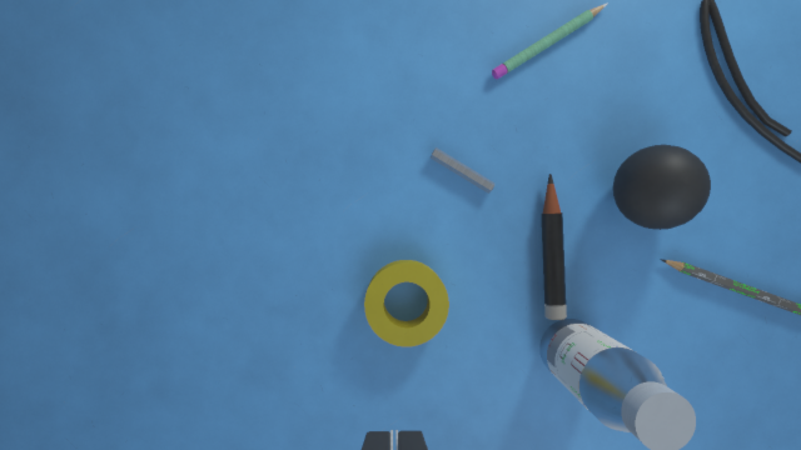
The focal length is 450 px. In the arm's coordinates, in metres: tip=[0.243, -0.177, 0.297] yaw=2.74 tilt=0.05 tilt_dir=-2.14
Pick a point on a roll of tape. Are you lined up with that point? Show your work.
Roll of tape: at (417, 325)
Going straight down, the gripper lands at: (390, 299)
Gap right in the picture ≈ 0.018 m
Gap up in the picture ≈ -0.014 m
Picture right, in the arm's axes = (cos(yaw), sin(yaw)) = (cos(2.74), sin(2.74)) = (-0.920, 0.391)
Picture up, in the arm's axes = (-sin(yaw), cos(yaw)) = (-0.391, -0.920)
Move = gap right × picture right + gap up × picture up = 0.018 × (-0.920, 0.391) + (-0.014) × (-0.391, -0.920) = (-0.011, 0.020) m
Goal = tip + move = (0.243, -0.177) + (-0.011, 0.020) = (0.232, -0.157) m
Length of the move = √((-0.011)² + 0.020²) = 0.023 m
Lined up (within 0.02 m)? 0.023 ≥ 0.02, so no
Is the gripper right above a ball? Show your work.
Ball: at (661, 186)
Going straight down, the gripper lands at: (390, 299)
Gap right in the picture ≈ 0.167 m
Gap up in the picture ≈ 0.077 m
Picture right, in the arm's axes = (cos(yaw), sin(yaw)) = (cos(2.74), sin(2.74)) = (-0.920, 0.391)
Picture up, in the arm's axes = (-sin(yaw), cos(yaw)) = (-0.391, -0.920)
Move = gap right × picture right + gap up × picture up = 0.167 × (-0.920, 0.391) + 0.077 × (-0.391, -0.920) = (-0.184, -0.006) m
Goal = tip + move = (0.243, -0.177) + (-0.184, -0.006) = (0.059, -0.183) m
Length of the move = √((-0.184)² + (-0.006)²) = 0.184 m
Lined up (within 0.02 m)? 0.184 ≥ 0.02, so no
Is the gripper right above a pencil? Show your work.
Pencil: at (735, 286)
Going straight down, the gripper lands at: (390, 299)
Gap right in the picture ≈ 0.251 m
Gap up in the picture ≈ 0.005 m
Picture right, in the arm's axes = (cos(yaw), sin(yaw)) = (cos(2.74), sin(2.74)) = (-0.920, 0.391)
Picture up, in the arm's axes = (-sin(yaw), cos(yaw)) = (-0.391, -0.920)
Move = gap right × picture right + gap up × picture up = 0.251 × (-0.920, 0.391) + 0.005 × (-0.391, -0.920) = (-0.233, 0.094) m
Goal = tip + move = (0.243, -0.177) + (-0.233, 0.094) = (0.010, -0.083) m
Length of the move = √((-0.233)² + 0.094²) = 0.251 m
Lined up (within 0.02 m)? 0.251 ≥ 0.02, so no
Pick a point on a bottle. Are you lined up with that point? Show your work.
Bottle: at (617, 385)
Going straight down, the gripper lands at: (390, 299)
Gap right in the picture ≈ 0.119 m
Gap up in the picture ≈ -0.029 m
Picture right, in the arm's axes = (cos(yaw), sin(yaw)) = (cos(2.74), sin(2.74)) = (-0.920, 0.391)
Picture up, in the arm's axes = (-sin(yaw), cos(yaw)) = (-0.391, -0.920)
Move = gap right × picture right + gap up × picture up = 0.119 × (-0.920, 0.391) + (-0.029) × (-0.391, -0.920) = (-0.098, 0.073) m
Goal = tip + move = (0.243, -0.177) + (-0.098, 0.073) = (0.145, -0.104) m
Length of the move = √((-0.098)² + 0.073²) = 0.122 m
Lined up (within 0.02 m)? 0.122 ≥ 0.02, so no
